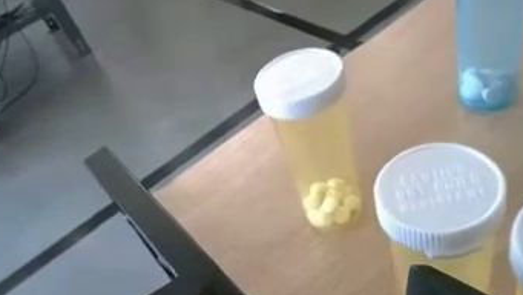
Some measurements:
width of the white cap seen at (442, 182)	1.1 inches
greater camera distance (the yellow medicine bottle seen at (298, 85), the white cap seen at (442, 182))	the yellow medicine bottle
